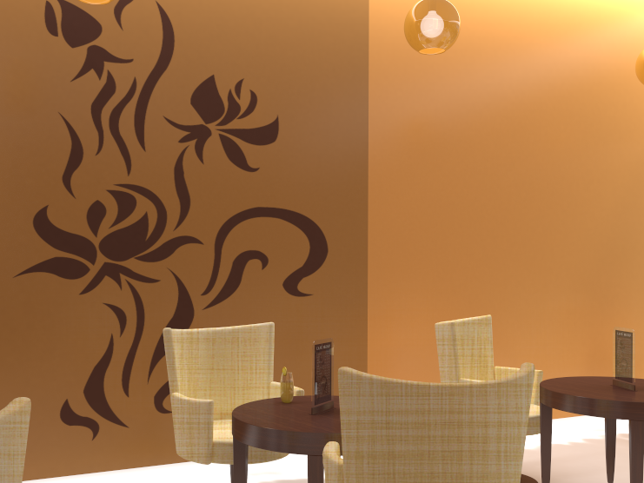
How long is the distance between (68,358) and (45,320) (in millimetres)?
259

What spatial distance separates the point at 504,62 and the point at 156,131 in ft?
9.55

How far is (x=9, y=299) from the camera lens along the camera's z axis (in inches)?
170

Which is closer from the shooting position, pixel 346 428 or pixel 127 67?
pixel 346 428

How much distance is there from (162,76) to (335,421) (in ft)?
8.35

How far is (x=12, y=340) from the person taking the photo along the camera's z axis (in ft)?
14.1

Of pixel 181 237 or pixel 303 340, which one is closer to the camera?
pixel 181 237

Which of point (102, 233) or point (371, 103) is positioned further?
point (371, 103)

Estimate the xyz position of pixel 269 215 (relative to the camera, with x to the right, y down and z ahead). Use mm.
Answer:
(-348, -176, 5126)

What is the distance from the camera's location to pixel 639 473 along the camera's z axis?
12.9 ft

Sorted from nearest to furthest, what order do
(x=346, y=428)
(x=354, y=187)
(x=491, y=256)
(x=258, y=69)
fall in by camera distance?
(x=346, y=428) → (x=258, y=69) → (x=354, y=187) → (x=491, y=256)

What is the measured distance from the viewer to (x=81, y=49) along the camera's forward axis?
4.54m

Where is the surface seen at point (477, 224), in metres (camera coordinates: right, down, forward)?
(1.19, -0.13, 5.99)

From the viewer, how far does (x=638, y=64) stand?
5048 millimetres

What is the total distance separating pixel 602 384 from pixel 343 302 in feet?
5.76

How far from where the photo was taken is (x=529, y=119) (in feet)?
20.6

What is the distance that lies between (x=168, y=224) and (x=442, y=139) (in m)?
2.24

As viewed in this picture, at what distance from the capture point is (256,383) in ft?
14.6

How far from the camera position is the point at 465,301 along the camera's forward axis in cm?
592

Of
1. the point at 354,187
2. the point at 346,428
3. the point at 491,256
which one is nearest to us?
the point at 346,428

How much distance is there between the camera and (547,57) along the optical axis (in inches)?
251

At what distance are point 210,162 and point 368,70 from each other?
4.58 feet

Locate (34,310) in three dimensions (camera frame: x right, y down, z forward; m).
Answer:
(-1.67, 0.40, 4.37)
